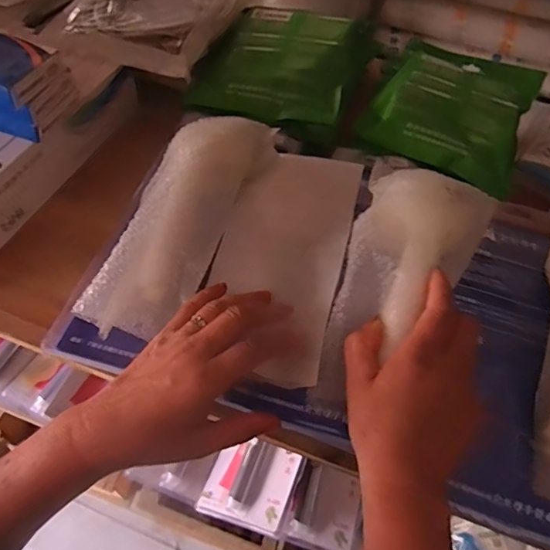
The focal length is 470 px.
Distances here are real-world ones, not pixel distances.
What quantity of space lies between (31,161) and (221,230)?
8.74 inches

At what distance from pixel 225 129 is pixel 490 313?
298mm

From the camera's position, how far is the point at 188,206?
0.40 metres

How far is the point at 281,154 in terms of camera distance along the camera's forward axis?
0.50 m

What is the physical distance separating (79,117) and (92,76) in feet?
0.20

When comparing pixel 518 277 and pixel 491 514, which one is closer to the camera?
pixel 491 514

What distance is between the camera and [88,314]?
0.35 meters

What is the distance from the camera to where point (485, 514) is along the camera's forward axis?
0.32 meters

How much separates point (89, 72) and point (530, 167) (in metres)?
0.55

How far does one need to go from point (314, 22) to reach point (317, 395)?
50.5 cm

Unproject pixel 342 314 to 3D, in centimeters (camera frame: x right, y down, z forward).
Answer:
(5.2, 3.0, 35.8)

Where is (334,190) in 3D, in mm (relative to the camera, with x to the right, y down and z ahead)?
(59, -85, 468)

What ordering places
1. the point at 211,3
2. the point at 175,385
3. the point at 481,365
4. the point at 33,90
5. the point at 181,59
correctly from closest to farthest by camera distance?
the point at 175,385
the point at 481,365
the point at 33,90
the point at 181,59
the point at 211,3

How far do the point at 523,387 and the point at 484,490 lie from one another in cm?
9.1

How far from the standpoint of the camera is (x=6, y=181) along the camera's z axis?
1.461 feet

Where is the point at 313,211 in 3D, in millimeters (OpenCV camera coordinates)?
(36, -61, 444)

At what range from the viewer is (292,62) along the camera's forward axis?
1.850ft

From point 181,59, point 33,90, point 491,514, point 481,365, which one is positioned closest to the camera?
point 491,514

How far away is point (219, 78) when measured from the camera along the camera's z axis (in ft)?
1.86

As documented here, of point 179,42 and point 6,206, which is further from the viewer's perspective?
point 179,42

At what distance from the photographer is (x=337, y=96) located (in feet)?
1.78

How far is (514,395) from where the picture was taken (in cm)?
37.4

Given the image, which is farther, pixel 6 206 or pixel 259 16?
pixel 259 16
